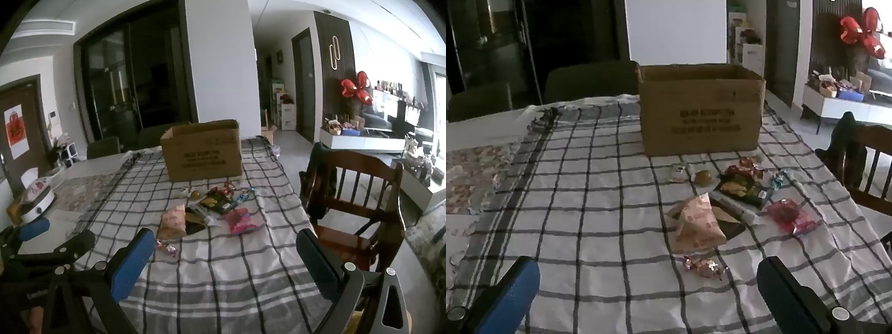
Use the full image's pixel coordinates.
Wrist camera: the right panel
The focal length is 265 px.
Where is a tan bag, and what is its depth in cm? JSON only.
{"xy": [696, 224], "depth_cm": 33.0}
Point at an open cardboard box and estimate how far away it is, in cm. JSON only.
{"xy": [700, 108], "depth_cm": 45.9}
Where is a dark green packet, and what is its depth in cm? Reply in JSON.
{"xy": [741, 186], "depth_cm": 41.1}
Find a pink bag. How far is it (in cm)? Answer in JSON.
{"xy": [792, 215], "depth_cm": 33.2}
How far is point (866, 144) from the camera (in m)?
0.497
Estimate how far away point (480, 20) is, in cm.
136.0
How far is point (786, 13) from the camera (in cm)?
245.7
